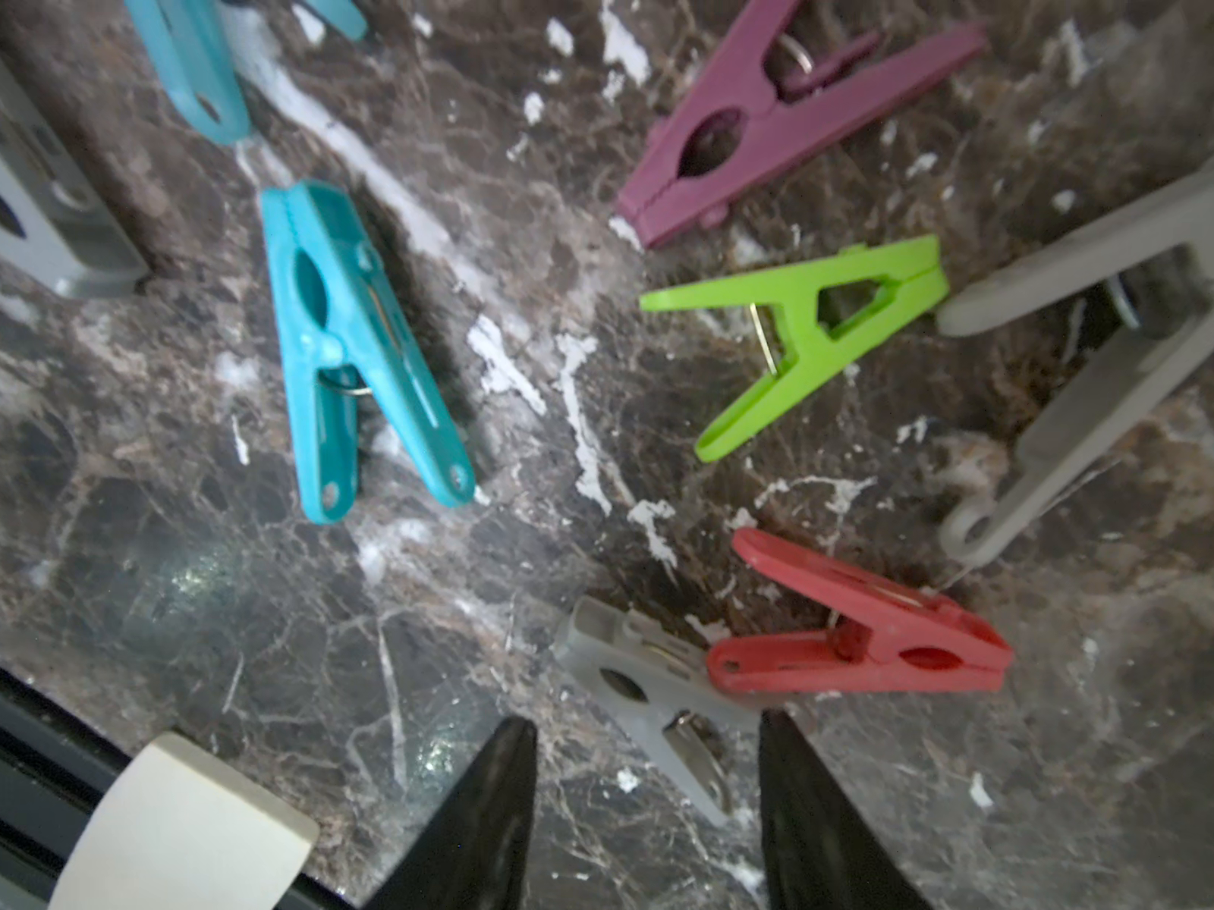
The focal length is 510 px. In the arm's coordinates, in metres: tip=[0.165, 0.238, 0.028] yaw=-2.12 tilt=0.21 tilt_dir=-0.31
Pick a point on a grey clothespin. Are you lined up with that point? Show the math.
Grey clothespin: at (1194, 254)
Where the gripper would land: (648, 710)
Error right in the picture ≈ 0.079 m
Error up in the picture ≈ 0.081 m
Picture right, in the arm's axes = (cos(yaw), sin(yaw)) = (cos(-2.12), sin(-2.12)) = (-0.522, -0.853)
Picture up, in the arm's axes = (-sin(yaw), cos(yaw)) = (0.853, -0.522)
Move = error right × picture right + error up × picture up = 0.079 × (-0.522, -0.853) + 0.081 × (0.853, -0.522) = (0.028, -0.110) m
Goal = tip + move = (0.165, 0.238) + (0.028, -0.110) = (0.193, 0.128) m
Distance to move = √(0.028² + (-0.110)²) = 0.114 m
Lined up (within 0.02 m)? 0.114 ≥ 0.02, so no
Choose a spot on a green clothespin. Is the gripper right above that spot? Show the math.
Green clothespin: at (906, 270)
Where the gripper would land: (648, 710)
Error right in the picture ≈ 0.041 m
Error up in the picture ≈ 0.079 m
Picture right, in the arm's axes = (cos(yaw), sin(yaw)) = (cos(-2.12), sin(-2.12)) = (-0.522, -0.853)
Picture up, in the arm's axes = (-sin(yaw), cos(yaw)) = (0.853, -0.522)
Move = error right × picture right + error up × picture up = 0.041 × (-0.522, -0.853) + 0.079 × (0.853, -0.522) = (0.046, -0.076) m
Goal = tip + move = (0.165, 0.238) + (0.046, -0.076) = (0.211, 0.162) m
Distance to move = √(0.046² + (-0.076)²) = 0.089 m
Lined up (within 0.02 m)? 0.089 ≥ 0.02, so no
